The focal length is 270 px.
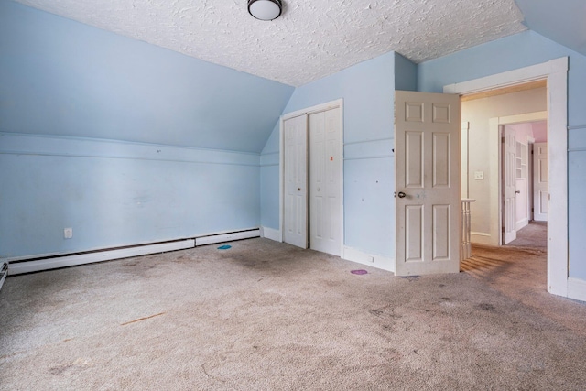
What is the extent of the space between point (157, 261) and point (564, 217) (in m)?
4.71

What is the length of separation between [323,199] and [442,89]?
217cm

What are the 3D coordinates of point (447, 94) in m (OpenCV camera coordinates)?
(1.84, -1.20, 3.28)

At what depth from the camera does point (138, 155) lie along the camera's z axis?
4.19 m

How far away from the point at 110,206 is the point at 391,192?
389 centimetres

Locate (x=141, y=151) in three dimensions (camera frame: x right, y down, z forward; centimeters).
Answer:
(-232, -67, 421)

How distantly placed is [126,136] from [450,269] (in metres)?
4.72

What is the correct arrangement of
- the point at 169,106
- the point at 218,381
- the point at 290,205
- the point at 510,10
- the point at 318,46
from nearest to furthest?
the point at 218,381
the point at 510,10
the point at 318,46
the point at 169,106
the point at 290,205

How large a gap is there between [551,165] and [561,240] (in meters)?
0.73

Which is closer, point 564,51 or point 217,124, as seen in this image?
point 564,51

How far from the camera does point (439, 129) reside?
3264 millimetres

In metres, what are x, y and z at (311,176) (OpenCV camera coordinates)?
(0.31, -0.32, 4.56)

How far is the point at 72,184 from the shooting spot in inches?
144

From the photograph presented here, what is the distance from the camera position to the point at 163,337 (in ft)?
6.35

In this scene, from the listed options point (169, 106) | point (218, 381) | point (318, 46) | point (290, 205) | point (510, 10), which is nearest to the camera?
point (218, 381)

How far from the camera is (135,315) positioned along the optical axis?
2.27 m

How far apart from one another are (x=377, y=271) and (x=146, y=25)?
3.70m

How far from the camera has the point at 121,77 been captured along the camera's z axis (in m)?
3.31

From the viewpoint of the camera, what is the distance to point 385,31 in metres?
2.87

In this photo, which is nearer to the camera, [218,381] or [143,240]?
[218,381]

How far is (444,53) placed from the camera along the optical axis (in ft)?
11.1

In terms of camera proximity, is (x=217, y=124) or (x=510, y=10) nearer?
(x=510, y=10)

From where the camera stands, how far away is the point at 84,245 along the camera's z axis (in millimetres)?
3754
